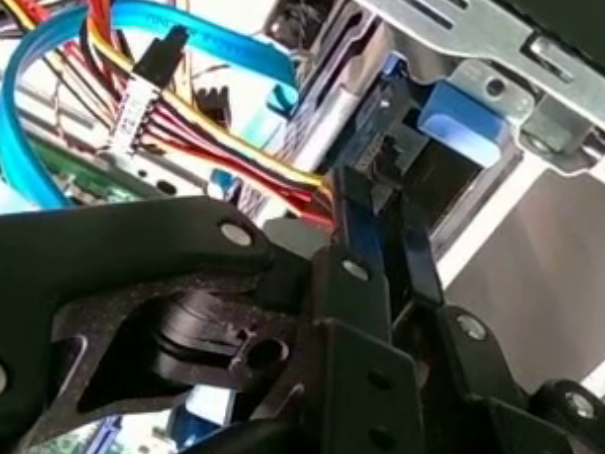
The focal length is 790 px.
Is the spot at (180, 269) more in the foreground than the spot at (540, 160)? Format: JSON
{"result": true}

The spot at (435, 397) — depth? In centimetres, please. Format: JSON
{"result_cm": 11.4}

the spot at (202, 338) vs the spot at (259, 447), which is further away
Format: JSON
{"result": "spot at (202, 338)"}

